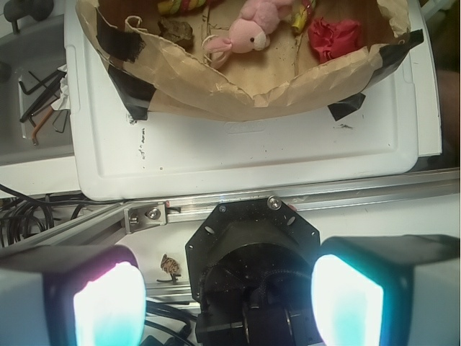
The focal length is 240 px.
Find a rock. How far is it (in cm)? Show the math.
Pixel: (176, 29)
Endpoints: (158, 21), (193, 39)
Span in the image = √((193 − 158)² + (39 − 21)²) = 39 px
Actual span ≈ 4.5 cm
Depth = focal length × actual span / span in the image = 240 × 4.5 / 39 = 27.7 cm
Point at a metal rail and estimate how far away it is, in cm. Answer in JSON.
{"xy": [302, 199], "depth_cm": 28.2}
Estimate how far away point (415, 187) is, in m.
0.28
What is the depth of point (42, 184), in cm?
29.5
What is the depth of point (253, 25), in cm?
24.9
